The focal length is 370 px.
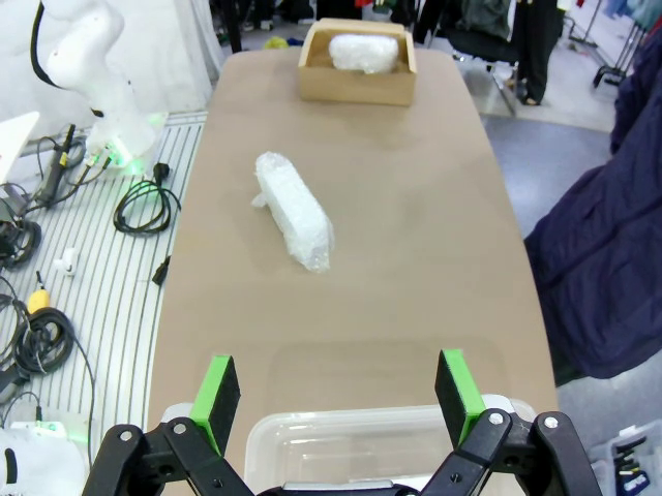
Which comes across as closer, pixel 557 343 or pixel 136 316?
pixel 557 343

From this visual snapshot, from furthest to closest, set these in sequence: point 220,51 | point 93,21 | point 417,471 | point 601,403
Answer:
1. point 220,51
2. point 601,403
3. point 93,21
4. point 417,471

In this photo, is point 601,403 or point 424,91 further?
point 601,403

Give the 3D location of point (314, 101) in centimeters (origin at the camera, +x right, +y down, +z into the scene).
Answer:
(-3.6, -33.6, 77.6)

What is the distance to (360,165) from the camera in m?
0.682

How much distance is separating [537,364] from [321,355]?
0.325 m

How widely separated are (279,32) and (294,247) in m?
2.649

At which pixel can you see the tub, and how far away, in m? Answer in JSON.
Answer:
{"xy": [352, 444], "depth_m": 0.452}

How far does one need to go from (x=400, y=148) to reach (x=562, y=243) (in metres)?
0.357

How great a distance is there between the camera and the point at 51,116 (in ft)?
5.703

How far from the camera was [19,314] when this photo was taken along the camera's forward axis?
647mm

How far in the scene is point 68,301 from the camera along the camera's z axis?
69.3 centimetres

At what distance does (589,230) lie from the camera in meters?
0.533

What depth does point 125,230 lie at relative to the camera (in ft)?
2.512

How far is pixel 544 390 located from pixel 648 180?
34.7cm

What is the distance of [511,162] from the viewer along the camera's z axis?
1943 millimetres

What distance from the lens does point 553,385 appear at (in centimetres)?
47.5

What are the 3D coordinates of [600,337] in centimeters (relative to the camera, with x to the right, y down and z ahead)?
(45.8, 13.9, 51.9)
